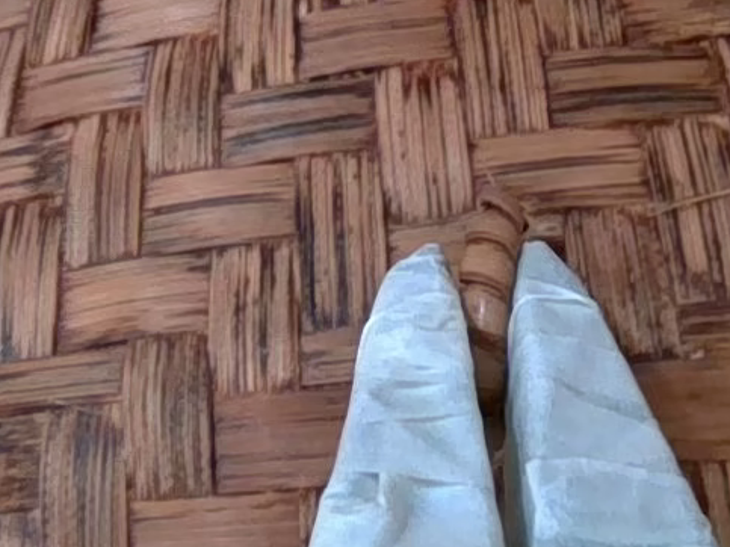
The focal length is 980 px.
> Quick sanity check: the lid located at (154, 204) more than 0.097 m out from the camera? Write 1 for yes and 0 for no.
1
> camera to the point at (546, 191) distance pls
0.137 m
> how much further back is the point at (198, 55) compared to the point at (700, 177)
0.025 m
> camera to the point at (357, 257) distance pls
0.138 m
> need distance the point at (357, 257) to the lid located at (154, 204)
0.033 m
